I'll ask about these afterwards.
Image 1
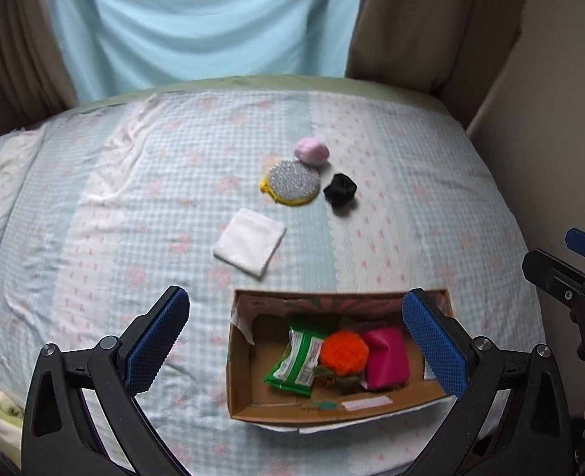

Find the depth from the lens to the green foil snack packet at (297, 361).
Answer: 33.5 centimetres
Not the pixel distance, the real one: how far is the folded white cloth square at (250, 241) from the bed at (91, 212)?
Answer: 39.6 centimetres
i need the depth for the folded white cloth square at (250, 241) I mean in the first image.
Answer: 45.4 centimetres
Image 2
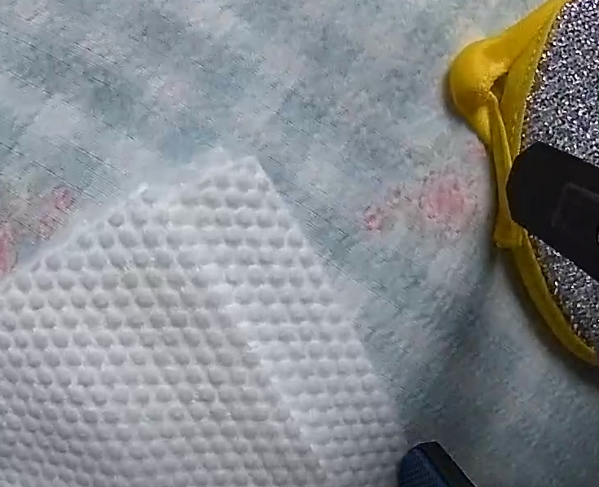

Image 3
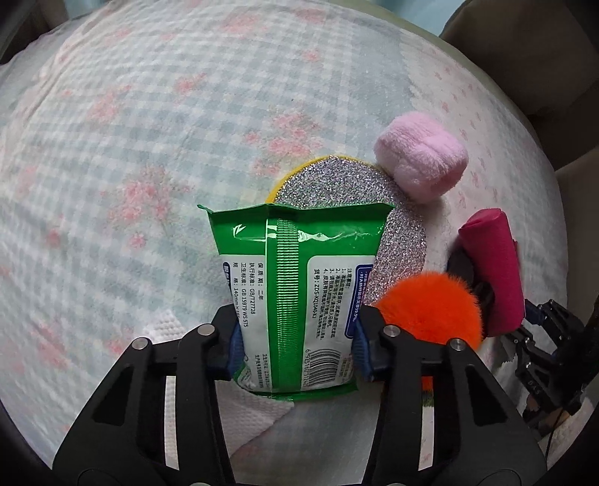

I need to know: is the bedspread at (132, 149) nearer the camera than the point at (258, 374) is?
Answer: No
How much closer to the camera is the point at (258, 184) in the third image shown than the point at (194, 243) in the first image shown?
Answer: 30.9 centimetres
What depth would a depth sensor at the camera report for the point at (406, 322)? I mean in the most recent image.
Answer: 9.3 centimetres
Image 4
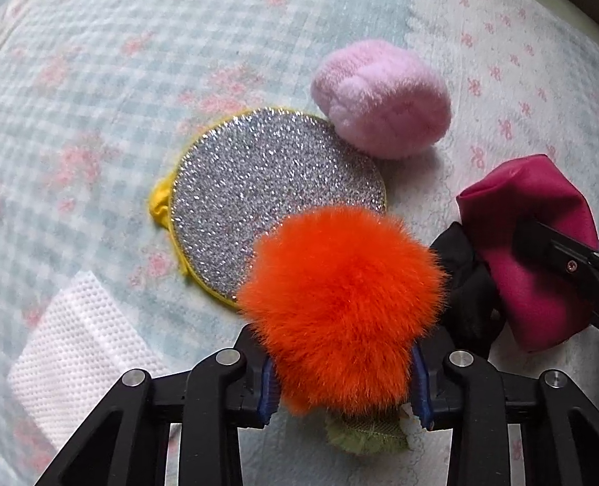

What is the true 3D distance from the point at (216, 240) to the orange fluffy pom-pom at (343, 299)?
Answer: 8.5 centimetres
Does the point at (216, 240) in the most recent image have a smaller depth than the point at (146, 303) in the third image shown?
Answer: No
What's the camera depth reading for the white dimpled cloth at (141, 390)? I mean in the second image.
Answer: 9.1 centimetres
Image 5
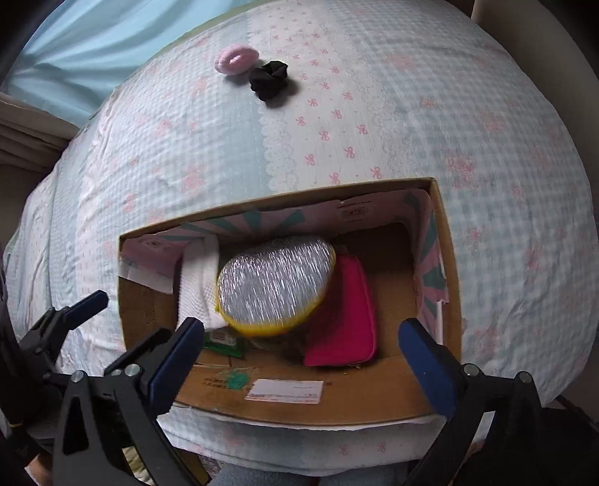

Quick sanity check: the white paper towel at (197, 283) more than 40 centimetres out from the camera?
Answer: No
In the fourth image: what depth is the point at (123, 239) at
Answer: 15.9 centimetres
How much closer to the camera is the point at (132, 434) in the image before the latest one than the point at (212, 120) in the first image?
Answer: 53.2 centimetres
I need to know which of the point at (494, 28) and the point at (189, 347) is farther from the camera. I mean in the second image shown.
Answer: The point at (494, 28)
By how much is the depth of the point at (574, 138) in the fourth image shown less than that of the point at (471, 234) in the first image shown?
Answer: 30.2 centimetres
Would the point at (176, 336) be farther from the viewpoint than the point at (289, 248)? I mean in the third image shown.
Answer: Yes
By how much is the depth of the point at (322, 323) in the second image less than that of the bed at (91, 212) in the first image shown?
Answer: 35.1 centimetres
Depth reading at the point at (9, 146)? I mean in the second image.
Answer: 8.7 centimetres
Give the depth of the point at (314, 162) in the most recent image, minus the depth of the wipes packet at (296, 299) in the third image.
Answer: 17.1 centimetres
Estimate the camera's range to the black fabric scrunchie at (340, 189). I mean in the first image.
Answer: 47.3 centimetres
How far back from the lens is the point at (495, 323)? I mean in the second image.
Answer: 11.2 centimetres
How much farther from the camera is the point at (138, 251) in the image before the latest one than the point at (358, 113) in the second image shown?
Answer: 5.4 centimetres
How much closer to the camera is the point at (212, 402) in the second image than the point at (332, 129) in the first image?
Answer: 50.3 centimetres
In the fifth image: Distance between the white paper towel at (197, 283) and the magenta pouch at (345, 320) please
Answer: 15.1 centimetres
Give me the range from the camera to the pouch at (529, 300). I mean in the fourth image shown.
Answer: 11.8 centimetres
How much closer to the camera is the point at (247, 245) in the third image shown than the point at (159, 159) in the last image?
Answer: 24.0 centimetres
